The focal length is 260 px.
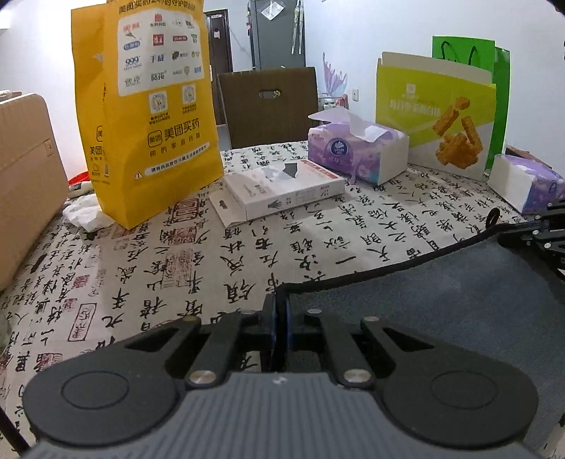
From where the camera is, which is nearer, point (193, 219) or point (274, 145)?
point (193, 219)

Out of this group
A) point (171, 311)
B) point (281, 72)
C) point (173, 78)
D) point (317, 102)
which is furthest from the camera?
point (317, 102)

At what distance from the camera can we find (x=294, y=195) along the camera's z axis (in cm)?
29.9

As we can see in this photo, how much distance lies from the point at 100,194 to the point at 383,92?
46.3 cm

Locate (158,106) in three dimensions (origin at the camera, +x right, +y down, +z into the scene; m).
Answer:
(-0.135, -0.142, 0.242)

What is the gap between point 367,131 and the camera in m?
0.326

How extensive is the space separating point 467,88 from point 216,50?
4639 millimetres

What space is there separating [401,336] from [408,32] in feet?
4.749

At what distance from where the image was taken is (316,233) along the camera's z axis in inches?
10.45

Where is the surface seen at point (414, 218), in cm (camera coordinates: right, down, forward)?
(15.5, -1.9, 27.8)

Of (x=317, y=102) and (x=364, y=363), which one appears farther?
(x=317, y=102)

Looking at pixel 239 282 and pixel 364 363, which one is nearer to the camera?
pixel 364 363

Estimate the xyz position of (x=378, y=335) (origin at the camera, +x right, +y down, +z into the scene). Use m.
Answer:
(0.031, 0.032, 0.077)

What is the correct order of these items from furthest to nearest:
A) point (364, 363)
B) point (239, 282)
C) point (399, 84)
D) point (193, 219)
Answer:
1. point (399, 84)
2. point (193, 219)
3. point (239, 282)
4. point (364, 363)

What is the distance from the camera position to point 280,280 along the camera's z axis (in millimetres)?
216

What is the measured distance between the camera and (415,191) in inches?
13.10

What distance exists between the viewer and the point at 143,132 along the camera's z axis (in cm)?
24.5

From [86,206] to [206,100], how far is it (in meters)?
0.255

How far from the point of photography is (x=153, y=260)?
0.246m

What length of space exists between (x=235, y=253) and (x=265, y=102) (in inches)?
36.20

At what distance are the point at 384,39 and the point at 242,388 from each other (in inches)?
65.79

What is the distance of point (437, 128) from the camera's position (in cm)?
35.5

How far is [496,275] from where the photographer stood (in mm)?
183
